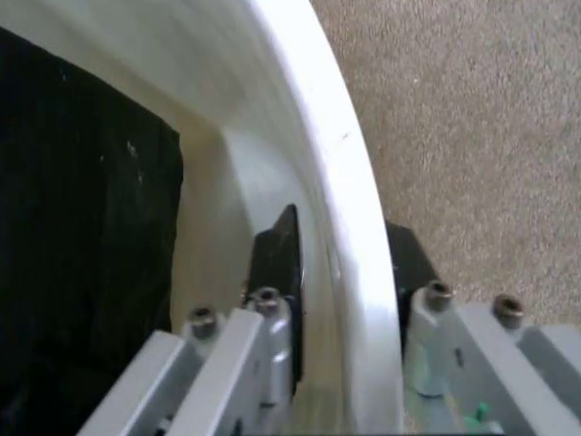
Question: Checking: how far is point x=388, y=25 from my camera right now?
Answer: 32.6 cm

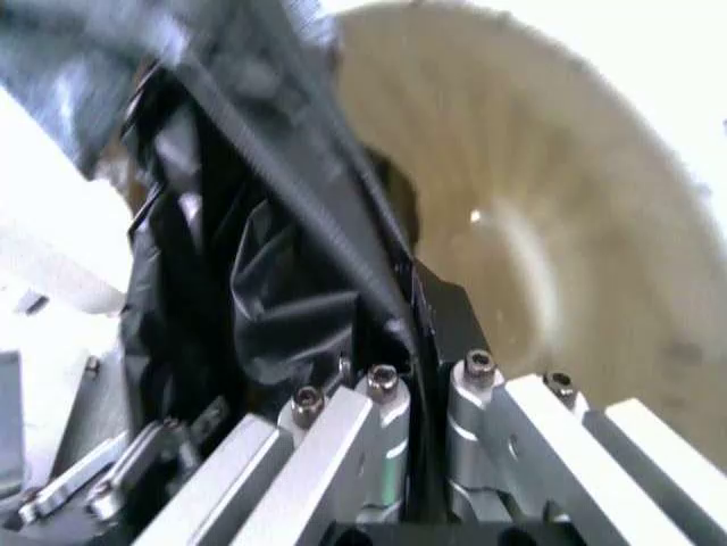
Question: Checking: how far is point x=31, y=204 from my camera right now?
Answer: 53.1 cm

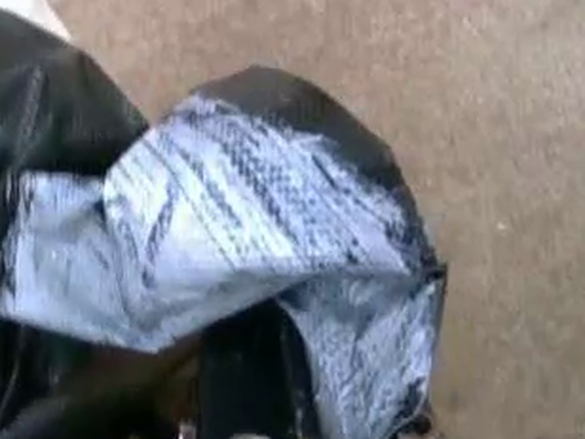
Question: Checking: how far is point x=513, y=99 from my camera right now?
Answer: 37.9 cm

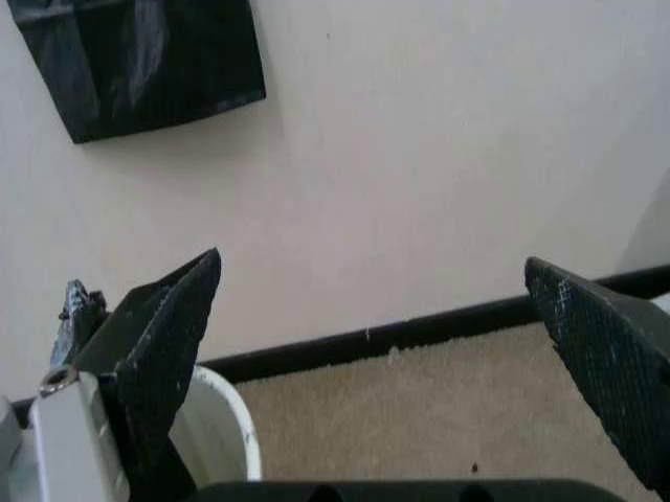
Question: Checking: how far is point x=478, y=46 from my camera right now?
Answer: 46.3 cm

